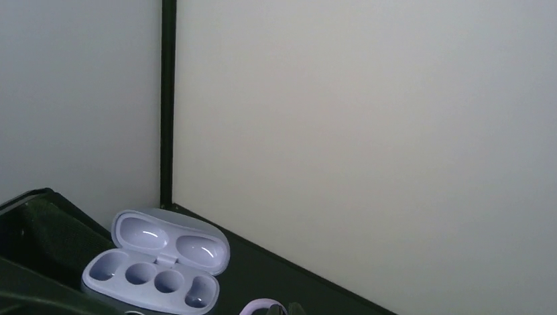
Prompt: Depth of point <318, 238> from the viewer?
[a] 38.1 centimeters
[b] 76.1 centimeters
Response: b

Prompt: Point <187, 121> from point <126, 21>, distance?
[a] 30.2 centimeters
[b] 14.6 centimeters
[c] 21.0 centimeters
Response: a

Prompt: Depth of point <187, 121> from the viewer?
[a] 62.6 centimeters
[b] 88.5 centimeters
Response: b

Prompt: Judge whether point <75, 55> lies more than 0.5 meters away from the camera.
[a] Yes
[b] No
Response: a

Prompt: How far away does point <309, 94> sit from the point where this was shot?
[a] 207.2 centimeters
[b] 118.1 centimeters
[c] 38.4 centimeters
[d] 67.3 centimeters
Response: d

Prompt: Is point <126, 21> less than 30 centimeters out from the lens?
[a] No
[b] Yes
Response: a

